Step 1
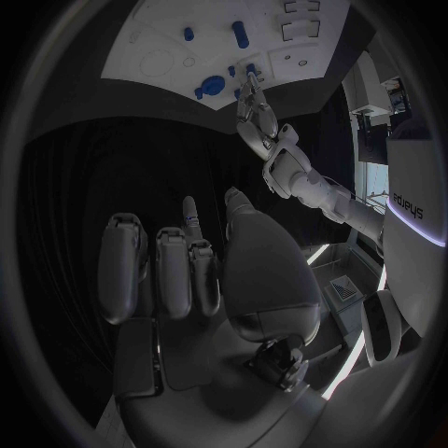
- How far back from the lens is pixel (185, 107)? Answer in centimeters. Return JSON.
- {"answer_cm": 32.8}
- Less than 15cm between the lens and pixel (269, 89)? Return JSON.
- {"answer": false}
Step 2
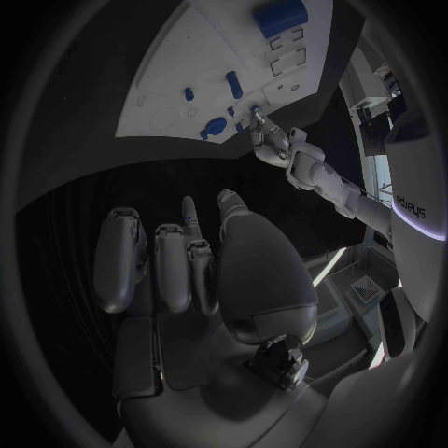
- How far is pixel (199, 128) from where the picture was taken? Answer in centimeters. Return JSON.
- {"answer_cm": 30.8}
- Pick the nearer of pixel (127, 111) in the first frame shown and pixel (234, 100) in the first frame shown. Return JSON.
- {"answer": "pixel (127, 111) in the first frame shown"}
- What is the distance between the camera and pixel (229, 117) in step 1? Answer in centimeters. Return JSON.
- {"answer_cm": 51.0}
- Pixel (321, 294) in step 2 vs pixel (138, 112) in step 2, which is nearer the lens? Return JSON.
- {"answer": "pixel (138, 112) in step 2"}
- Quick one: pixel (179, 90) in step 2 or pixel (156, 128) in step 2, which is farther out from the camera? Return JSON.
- {"answer": "pixel (156, 128) in step 2"}
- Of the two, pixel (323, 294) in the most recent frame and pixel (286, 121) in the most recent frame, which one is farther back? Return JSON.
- {"answer": "pixel (323, 294) in the most recent frame"}
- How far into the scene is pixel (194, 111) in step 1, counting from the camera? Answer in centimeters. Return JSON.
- {"answer_cm": 37.2}
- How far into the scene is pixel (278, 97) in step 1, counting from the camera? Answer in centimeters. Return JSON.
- {"answer_cm": 35.9}
